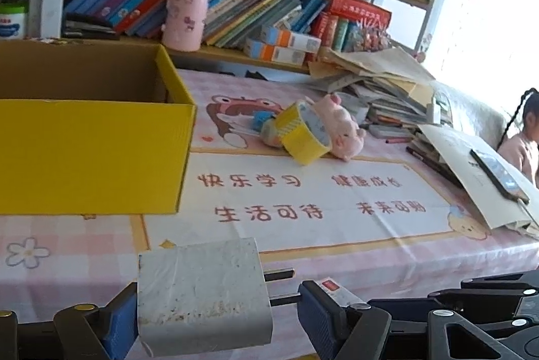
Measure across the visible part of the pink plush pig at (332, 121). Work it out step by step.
Physical span ≈ 10.5 cm
Opposite edges: (318, 100), (356, 156)
Span in pixels = √((356 - 318)² + (156 - 100)²) = 68 px
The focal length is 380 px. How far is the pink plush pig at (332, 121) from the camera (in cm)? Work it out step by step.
Depth = focal length · physical span / span in pixels = 380 · 10.5 / 68 = 58.7 cm
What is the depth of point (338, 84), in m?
0.810
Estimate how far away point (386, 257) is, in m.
0.392
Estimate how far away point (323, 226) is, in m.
0.412
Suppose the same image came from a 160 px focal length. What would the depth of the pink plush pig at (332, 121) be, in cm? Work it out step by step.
Depth = focal length · physical span / span in pixels = 160 · 10.5 / 68 = 24.7 cm
